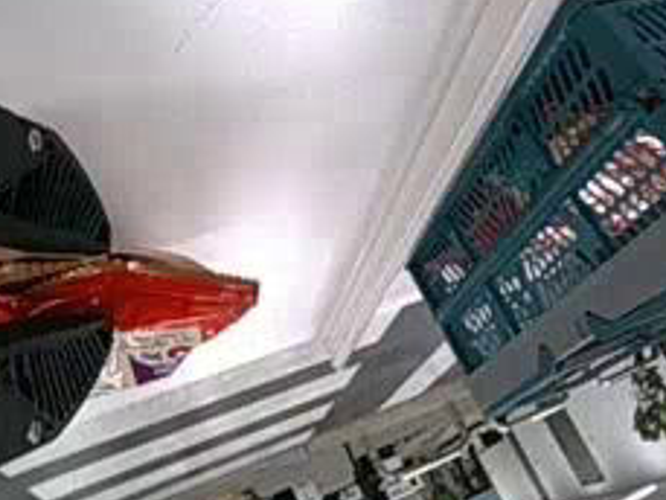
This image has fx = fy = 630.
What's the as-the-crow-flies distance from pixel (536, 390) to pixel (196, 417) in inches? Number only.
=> 138
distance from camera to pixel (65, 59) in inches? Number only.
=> 9
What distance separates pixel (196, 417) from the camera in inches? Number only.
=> 147
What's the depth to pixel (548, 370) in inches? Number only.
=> 17
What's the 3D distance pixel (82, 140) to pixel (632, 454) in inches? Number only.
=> 511
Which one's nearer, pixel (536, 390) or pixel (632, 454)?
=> pixel (536, 390)
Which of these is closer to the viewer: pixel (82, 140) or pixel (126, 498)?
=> pixel (82, 140)
